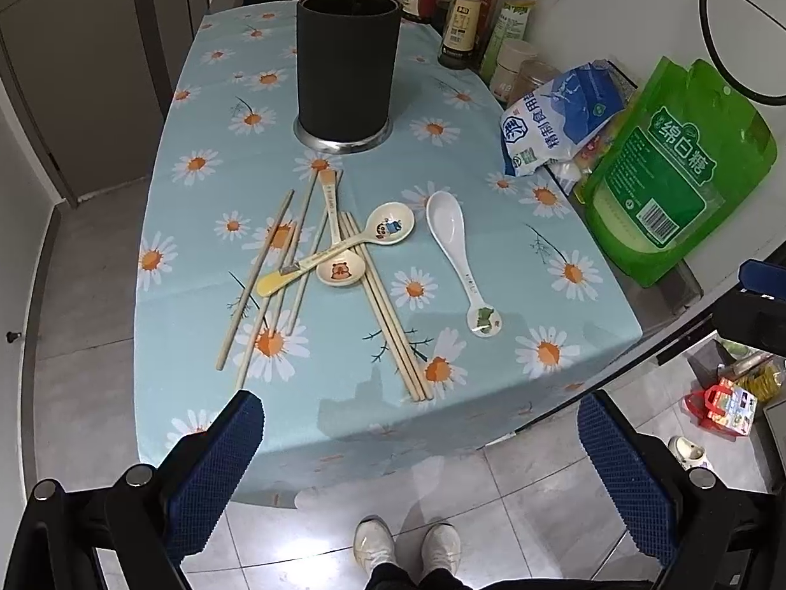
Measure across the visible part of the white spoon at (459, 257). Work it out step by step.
Physical span ≈ 14.3 cm
Opposite edges: (435, 192), (488, 337)
Span in pixels = √((488 − 435)² + (337 − 192)²) = 154 px
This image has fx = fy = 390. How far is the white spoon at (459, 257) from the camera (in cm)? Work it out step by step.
Distance from the camera = focal length × physical span / span in pixels = 390 × 14.3 / 154 = 36.2 cm
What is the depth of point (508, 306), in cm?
34.8
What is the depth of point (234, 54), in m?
0.523
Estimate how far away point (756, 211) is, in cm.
26.5
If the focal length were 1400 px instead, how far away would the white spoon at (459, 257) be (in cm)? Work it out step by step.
Distance from the camera = focal length × physical span / span in pixels = 1400 × 14.3 / 154 = 130.0 cm
